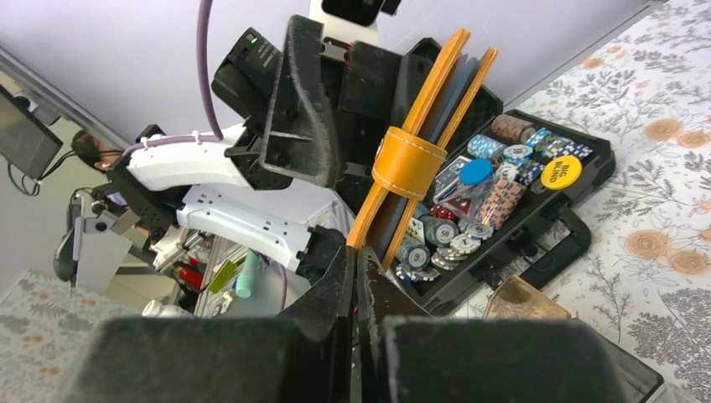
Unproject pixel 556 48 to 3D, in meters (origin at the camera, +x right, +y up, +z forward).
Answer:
(0.410, 0.326, 0.746)

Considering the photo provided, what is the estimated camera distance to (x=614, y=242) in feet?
1.409

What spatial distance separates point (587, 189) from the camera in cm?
47.2

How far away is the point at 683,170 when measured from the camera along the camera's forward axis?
0.432 meters

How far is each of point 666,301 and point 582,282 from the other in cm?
7.8

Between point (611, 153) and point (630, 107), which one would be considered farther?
point (630, 107)

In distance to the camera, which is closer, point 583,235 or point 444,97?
point 444,97

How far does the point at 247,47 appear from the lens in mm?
299

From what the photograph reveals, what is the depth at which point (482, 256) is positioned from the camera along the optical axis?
469 mm

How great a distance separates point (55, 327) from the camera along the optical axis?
1.836 m

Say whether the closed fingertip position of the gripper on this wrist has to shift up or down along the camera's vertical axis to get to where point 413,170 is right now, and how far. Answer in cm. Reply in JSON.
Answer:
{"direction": "up", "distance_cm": 3.2}

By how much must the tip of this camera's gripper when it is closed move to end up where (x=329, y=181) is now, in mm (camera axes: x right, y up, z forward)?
(-15, 31, 39)

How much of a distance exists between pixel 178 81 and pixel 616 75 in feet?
2.549

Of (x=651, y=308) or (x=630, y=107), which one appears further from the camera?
(x=630, y=107)

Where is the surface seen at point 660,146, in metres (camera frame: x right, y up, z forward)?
(0.394, 0.077, 0.469)

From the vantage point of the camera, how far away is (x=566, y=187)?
46.1 cm

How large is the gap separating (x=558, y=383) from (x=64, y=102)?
2.899 feet

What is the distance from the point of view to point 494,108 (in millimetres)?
643

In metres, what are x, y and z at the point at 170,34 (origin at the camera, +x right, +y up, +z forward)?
(-0.336, 0.304, 0.641)

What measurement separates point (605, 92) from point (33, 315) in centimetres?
249.7

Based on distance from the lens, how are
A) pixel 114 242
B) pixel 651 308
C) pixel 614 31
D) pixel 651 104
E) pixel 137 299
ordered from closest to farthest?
1. pixel 651 308
2. pixel 651 104
3. pixel 614 31
4. pixel 114 242
5. pixel 137 299

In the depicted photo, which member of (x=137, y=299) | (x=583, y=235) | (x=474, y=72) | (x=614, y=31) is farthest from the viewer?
(x=137, y=299)

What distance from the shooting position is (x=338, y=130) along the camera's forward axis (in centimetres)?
26.8

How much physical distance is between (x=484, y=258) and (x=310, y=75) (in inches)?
13.67

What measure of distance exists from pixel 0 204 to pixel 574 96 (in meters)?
2.490

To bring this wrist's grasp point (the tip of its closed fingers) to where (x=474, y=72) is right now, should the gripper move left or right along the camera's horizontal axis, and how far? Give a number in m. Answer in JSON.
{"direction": "right", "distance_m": 0.045}

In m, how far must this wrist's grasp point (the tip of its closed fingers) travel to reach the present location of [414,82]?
0.160
